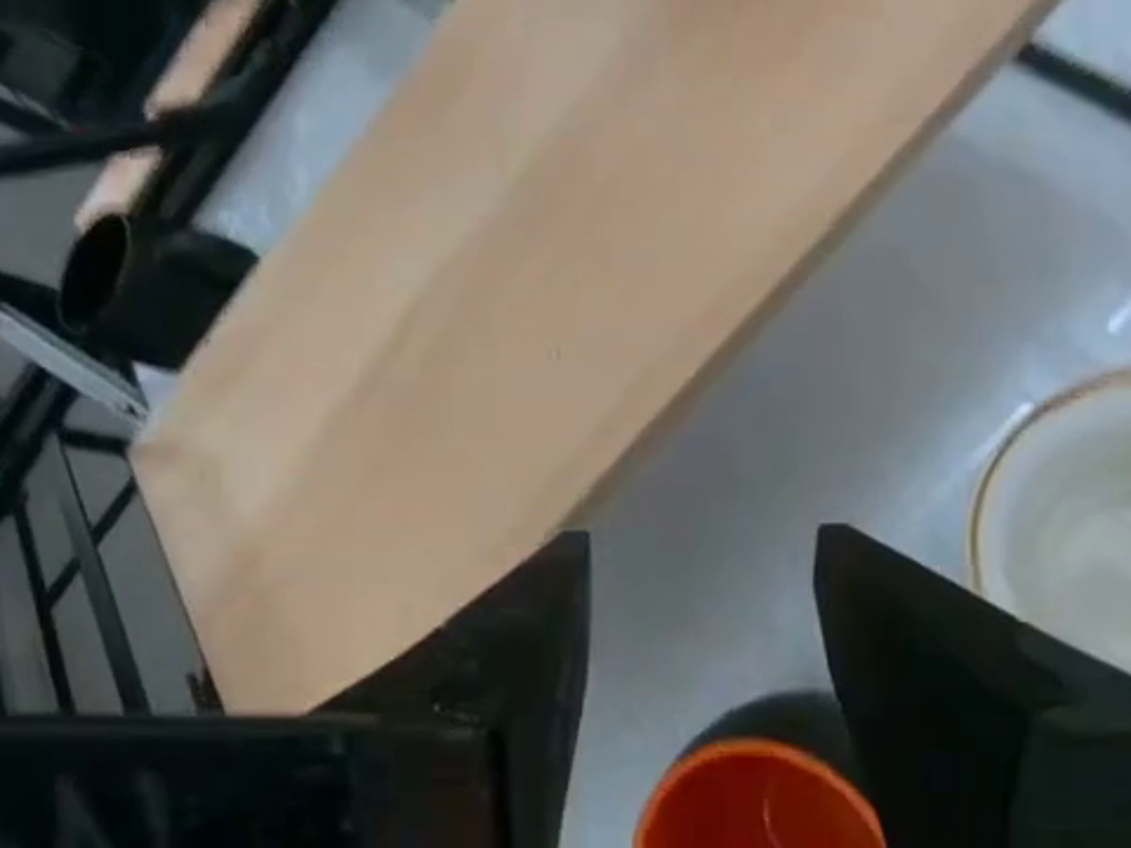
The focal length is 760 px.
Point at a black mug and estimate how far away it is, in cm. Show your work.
Pixel: (151, 281)
Endpoints: (129, 358), (174, 223)
Size in pixels = √((174 - 129)² + (358 - 223)²) = 142 px
Real size ≈ 9.3 cm
Distance from the camera = focal length · real size / size in pixels = 760 · 9.3 / 142 = 49.8 cm
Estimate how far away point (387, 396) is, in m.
0.27
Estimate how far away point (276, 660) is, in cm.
27.2
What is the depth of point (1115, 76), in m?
0.30
